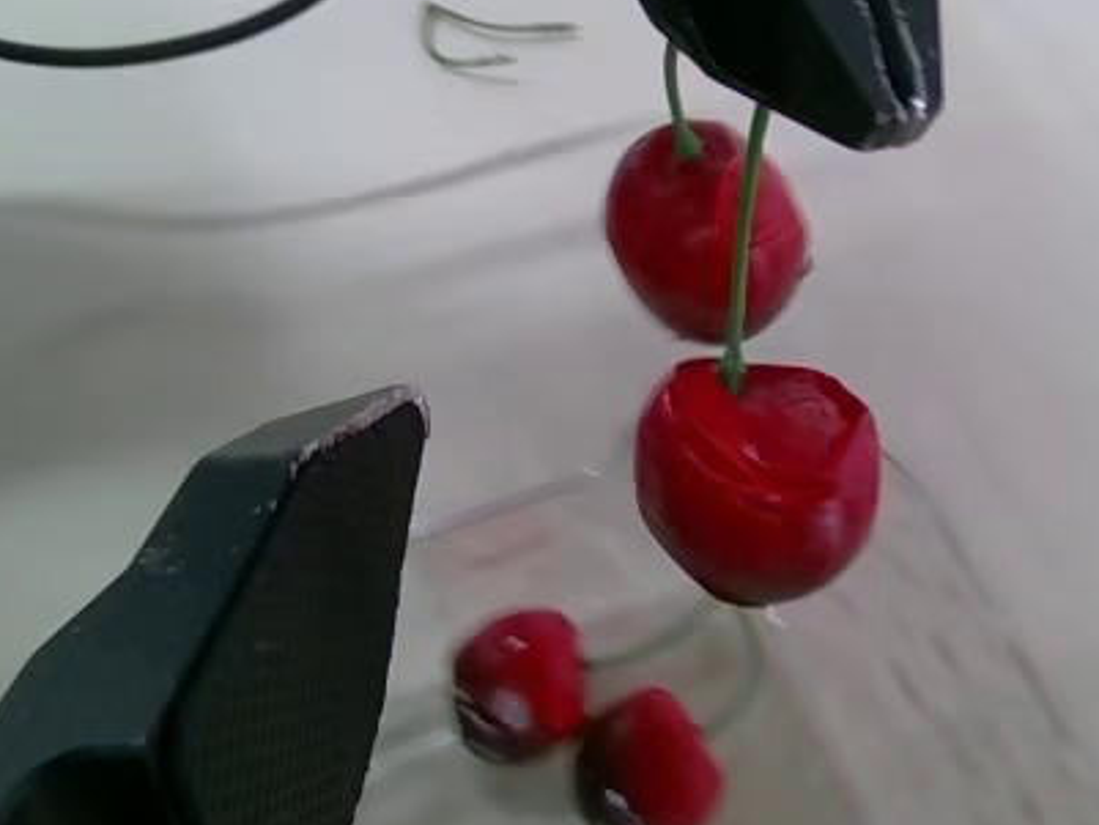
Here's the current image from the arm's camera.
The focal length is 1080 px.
> How far is the stem at pixel (733, 368) from where the picture was taken (cm)? Roughly is fine. Answer in JSON.
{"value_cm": 12}
> Depth to the pinched cherry at pixel (757, 481), please. In cm, please. Roughly is fine. Answer in JSON.
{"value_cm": 11}
